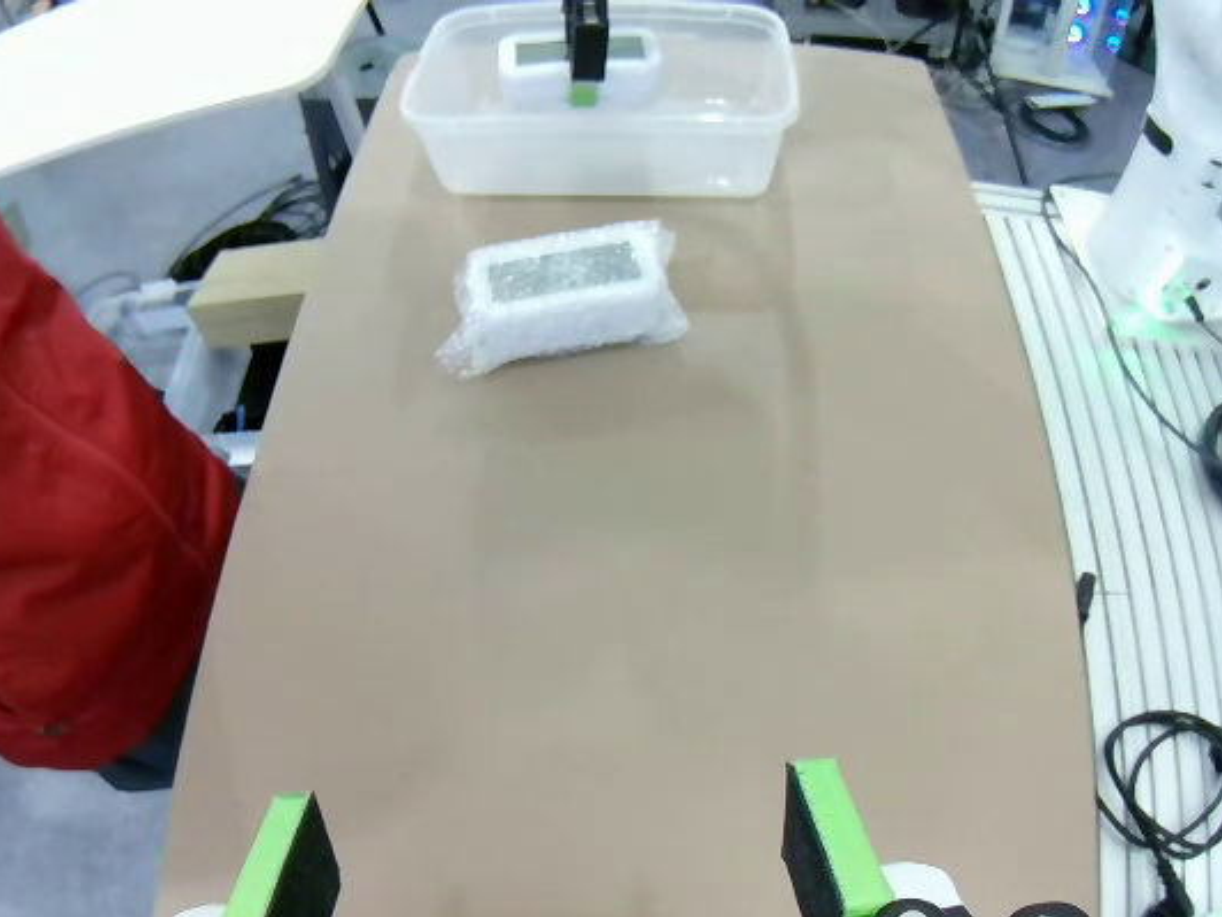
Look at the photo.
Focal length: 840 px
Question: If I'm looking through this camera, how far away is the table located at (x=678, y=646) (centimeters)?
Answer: 51.2 centimeters.

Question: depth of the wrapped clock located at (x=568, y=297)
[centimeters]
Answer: 56.8 centimeters.

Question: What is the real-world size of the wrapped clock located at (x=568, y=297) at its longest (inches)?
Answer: 6.0 inches.

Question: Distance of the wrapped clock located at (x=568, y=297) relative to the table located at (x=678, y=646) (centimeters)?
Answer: 25.4 centimeters.

